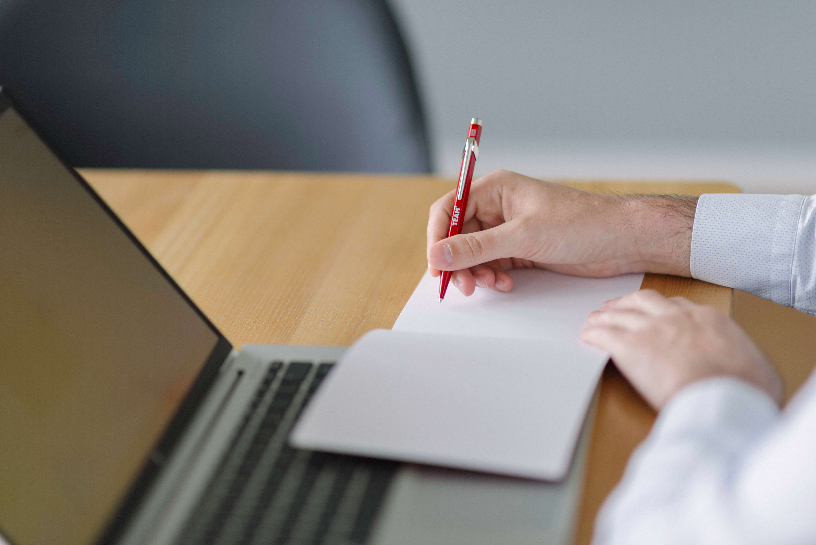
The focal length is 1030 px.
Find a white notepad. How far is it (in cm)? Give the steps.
Pixel: (471, 379)
Endpoints: (290, 438), (640, 284)
Size in the image = √((640 - 290)² + (438 - 284)²) = 382 px
Physical size ≈ 20.9 cm
Distance from the camera = focal length × physical size / size in the image = 1030 × 20.9 / 382 = 56.4 cm
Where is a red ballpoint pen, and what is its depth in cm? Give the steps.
Pixel: (462, 192)
Endpoints: (441, 302), (476, 119)
Size in the image = √((476 - 441)² + (302 - 119)²) = 186 px
Physical size ≈ 12.8 cm
Distance from the camera = focal length × physical size / size in the image = 1030 × 12.8 / 186 = 70.9 cm
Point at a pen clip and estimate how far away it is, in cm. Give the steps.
Pixel: (466, 164)
Endpoints: (457, 200), (473, 138)
Size in the image = √((473 - 457)² + (200 - 138)²) = 64 px
Physical size ≈ 4.4 cm
Distance from the camera = focal length × physical size / size in the image = 1030 × 4.4 / 64 = 70.8 cm
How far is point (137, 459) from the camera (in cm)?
53.9
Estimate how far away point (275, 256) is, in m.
0.775
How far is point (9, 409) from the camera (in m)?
0.510
